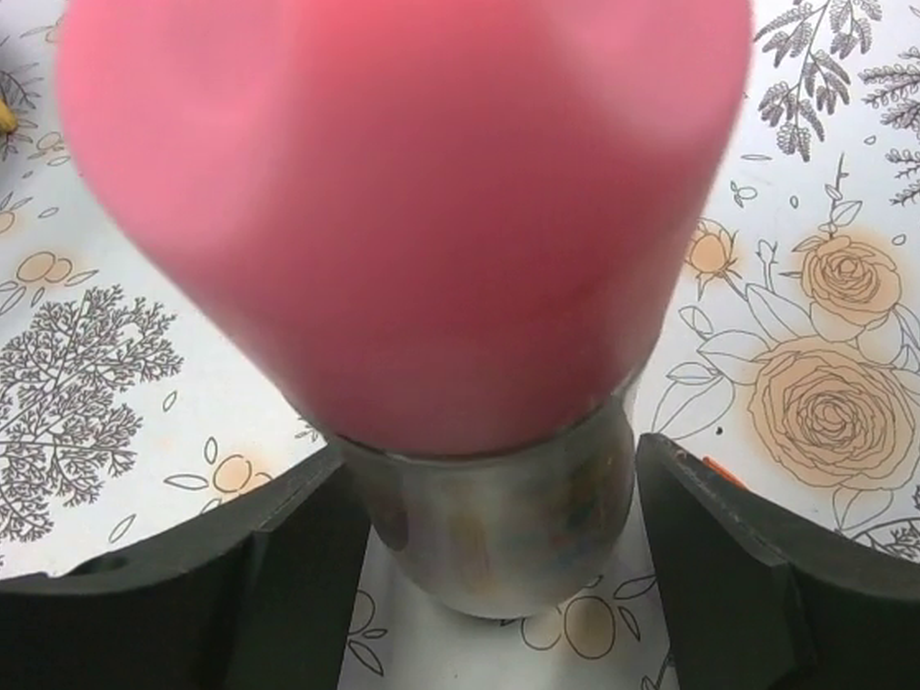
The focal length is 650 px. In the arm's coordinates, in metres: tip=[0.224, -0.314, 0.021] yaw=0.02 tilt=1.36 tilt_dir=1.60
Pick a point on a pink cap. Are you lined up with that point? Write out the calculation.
Pink cap: pixel (423, 181)
Where the gripper would land, going straight down: (507, 456)
Error right in the image ≈ -0.001 m
Error up in the image ≈ -0.020 m, after correcting for the viewing angle (in raw pixels, the point is above the landing spot)
Image right, in the arm's axes = (cos(yaw), sin(yaw)) = (cos(0.02), sin(0.02)) = (1.000, 0.020)
Image up, in the arm's axes = (-sin(yaw), cos(yaw)) = (-0.020, 1.000)
Move = error right * image right + error up * image up = -0.001 * (1.000, 0.020) + (-0.020) * (-0.020, 1.000) = (-0.001, -0.020) m
Target = tip + move = (0.224, -0.314) + (-0.001, -0.020) = (0.223, -0.334) m
Length of the move = sqrt((-0.001)^2 + (-0.020)^2) = 0.02002 m
Lined up (within 0.02 m)? 0.02002 >= 0.02, so no
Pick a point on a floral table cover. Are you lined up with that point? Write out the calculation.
Floral table cover: pixel (851, 354)
Where the gripper would land, going straight down: (507, 456)
Error right in the image ≈ 0.088 m
Error up in the image ≈ 0.025 m
Image right, in the arm's axes = (cos(yaw), sin(yaw)) = (cos(0.02), sin(0.02)) = (1.000, 0.020)
Image up, in the arm's axes = (-sin(yaw), cos(yaw)) = (-0.020, 1.000)
Move = error right * image right + error up * image up = 0.088 * (1.000, 0.020) + 0.025 * (-0.020, 1.000) = (0.087, 0.027) m
Target = tip + move = (0.224, -0.314) + (0.087, 0.027) = (0.311, -0.287) m
Length of the move = sqrt(0.087^2 + 0.027^2) = 0.091 m
Lined up (within 0.02 m)? 0.091 >= 0.02, so no
